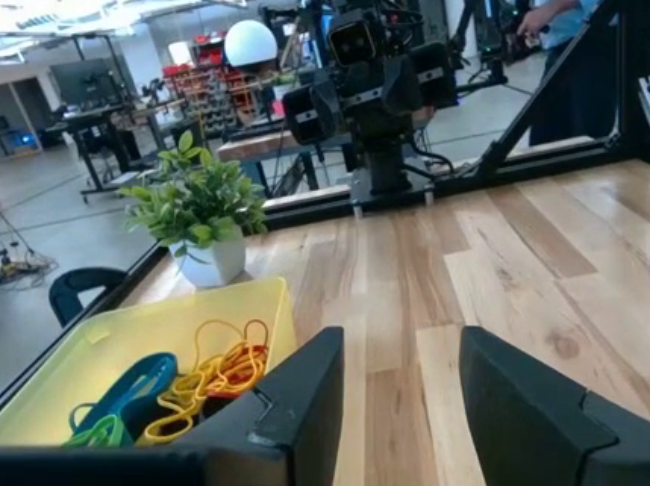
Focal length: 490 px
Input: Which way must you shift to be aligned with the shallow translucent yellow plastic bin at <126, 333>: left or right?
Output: The shallow translucent yellow plastic bin at <126, 333>? left.
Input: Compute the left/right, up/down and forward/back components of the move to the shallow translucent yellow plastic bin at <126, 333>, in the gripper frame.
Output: Move the gripper 8.9 inches to the left, 5.9 inches down and 11.6 inches forward.
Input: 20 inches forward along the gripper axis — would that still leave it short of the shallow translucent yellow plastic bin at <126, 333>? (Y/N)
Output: N
